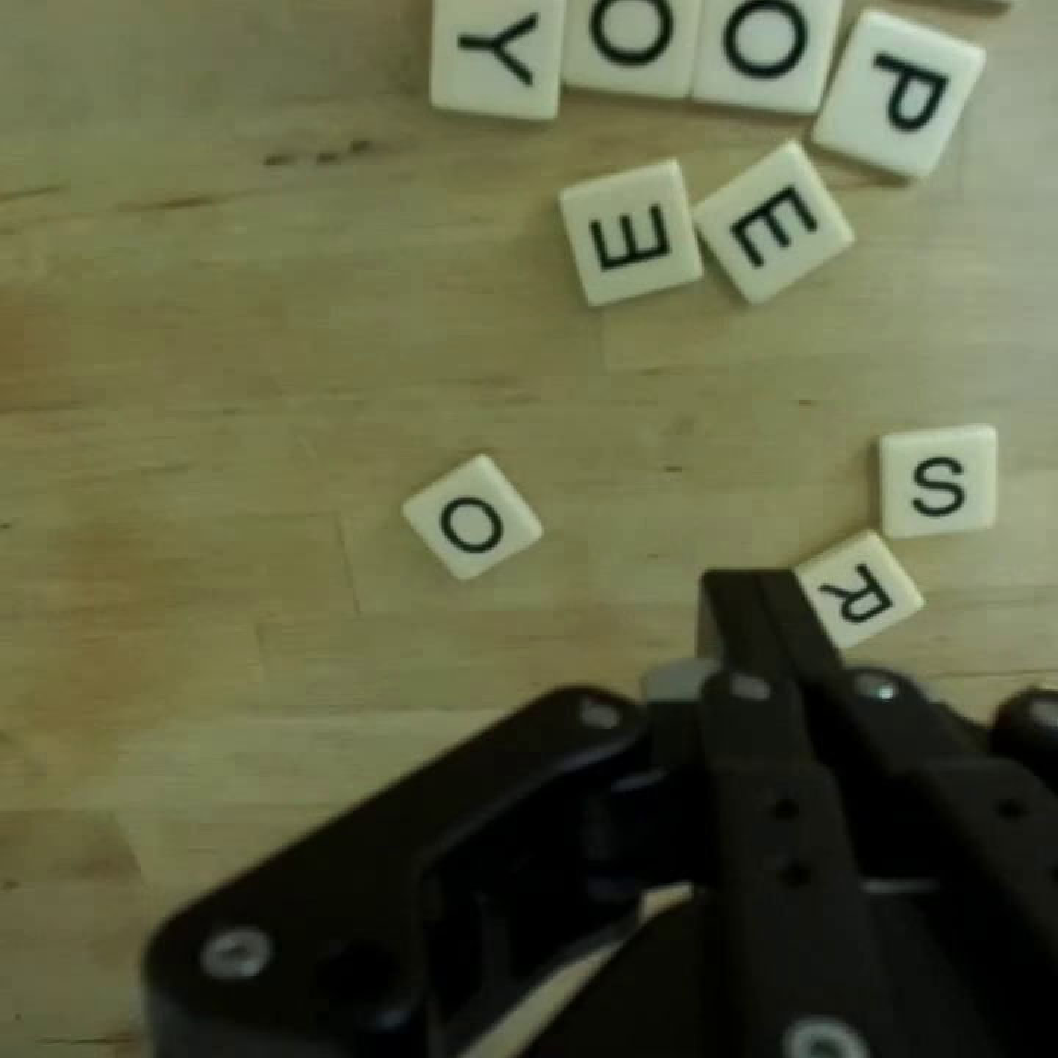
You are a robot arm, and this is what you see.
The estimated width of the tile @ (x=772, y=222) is 2 cm.
